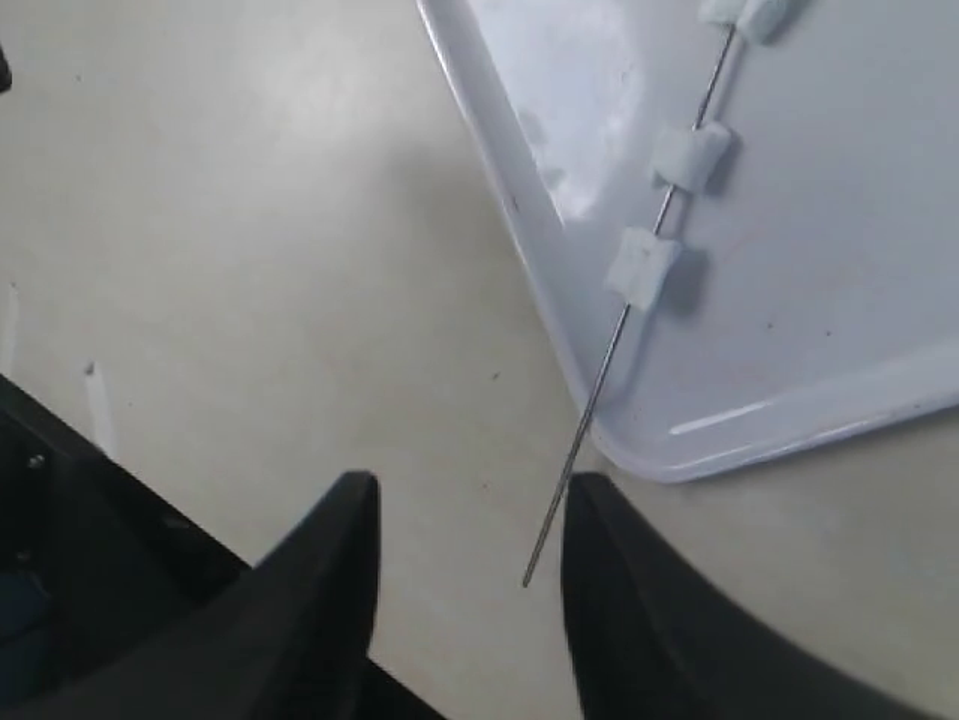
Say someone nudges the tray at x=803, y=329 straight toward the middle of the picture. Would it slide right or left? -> Left
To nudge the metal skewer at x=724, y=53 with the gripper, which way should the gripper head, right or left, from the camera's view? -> Right
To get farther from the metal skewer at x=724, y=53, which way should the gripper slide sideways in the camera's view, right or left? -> Left
